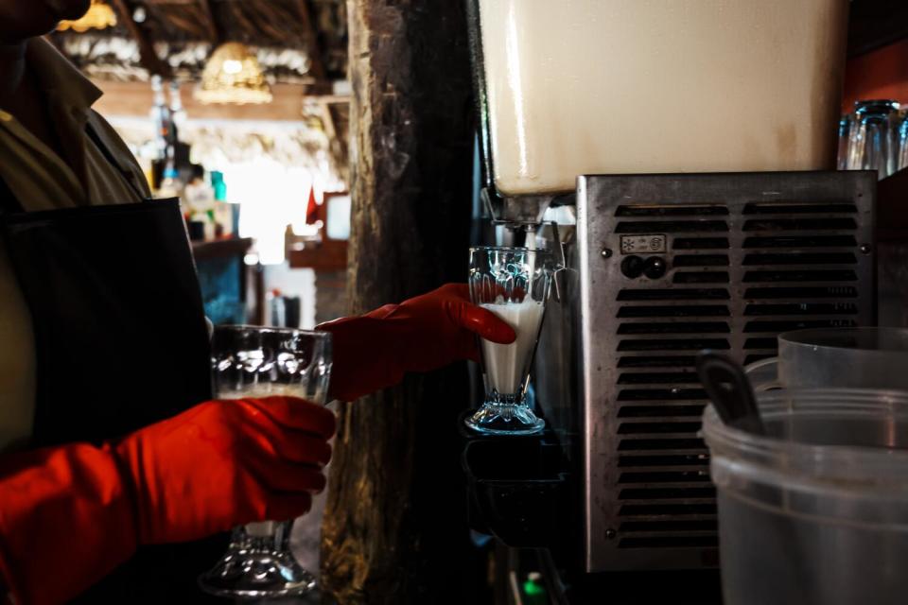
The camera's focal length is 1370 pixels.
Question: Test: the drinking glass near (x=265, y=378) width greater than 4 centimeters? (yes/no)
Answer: yes

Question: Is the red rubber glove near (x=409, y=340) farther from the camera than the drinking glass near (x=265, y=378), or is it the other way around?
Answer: red rubber glove

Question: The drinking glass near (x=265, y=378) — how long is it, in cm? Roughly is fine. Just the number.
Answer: 19

